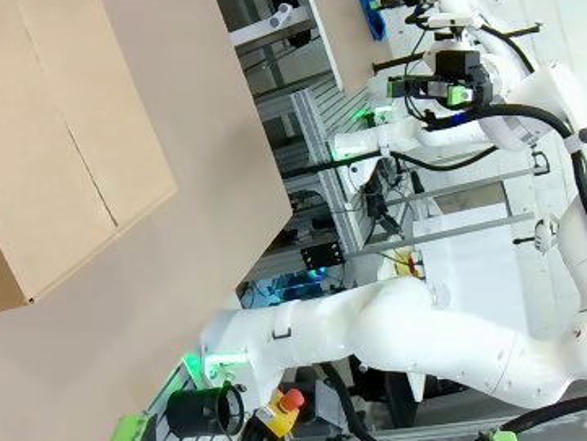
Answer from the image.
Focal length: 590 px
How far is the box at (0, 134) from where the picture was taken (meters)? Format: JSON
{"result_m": 0.41}
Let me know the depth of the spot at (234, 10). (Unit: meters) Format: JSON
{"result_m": 3.16}
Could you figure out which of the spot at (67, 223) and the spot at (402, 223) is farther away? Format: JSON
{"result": "spot at (402, 223)"}
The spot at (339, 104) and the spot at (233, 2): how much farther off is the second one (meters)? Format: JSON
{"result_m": 1.05}
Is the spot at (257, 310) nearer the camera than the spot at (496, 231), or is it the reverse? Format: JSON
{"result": "spot at (257, 310)"}
